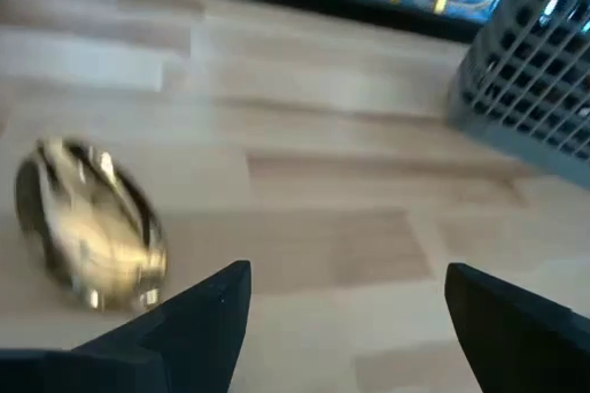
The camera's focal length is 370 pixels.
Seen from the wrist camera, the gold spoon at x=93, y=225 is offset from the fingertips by 8 centimetres to the left.
